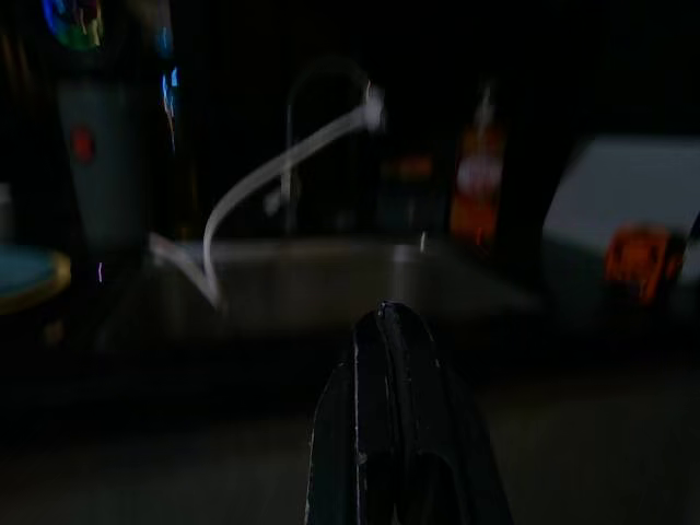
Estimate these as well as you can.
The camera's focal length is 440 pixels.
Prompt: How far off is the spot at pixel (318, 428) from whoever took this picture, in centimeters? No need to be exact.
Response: About 8 cm from the camera.

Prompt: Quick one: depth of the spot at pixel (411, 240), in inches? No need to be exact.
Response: 34 in, roughly.

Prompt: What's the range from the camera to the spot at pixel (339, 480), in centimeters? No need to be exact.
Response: Looks like 7 cm.

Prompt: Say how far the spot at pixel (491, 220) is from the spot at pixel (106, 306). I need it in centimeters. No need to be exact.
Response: 63 cm

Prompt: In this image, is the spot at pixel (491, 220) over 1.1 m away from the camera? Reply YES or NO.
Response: NO.

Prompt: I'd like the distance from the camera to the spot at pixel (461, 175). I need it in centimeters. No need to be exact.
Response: I'd say 81 cm.

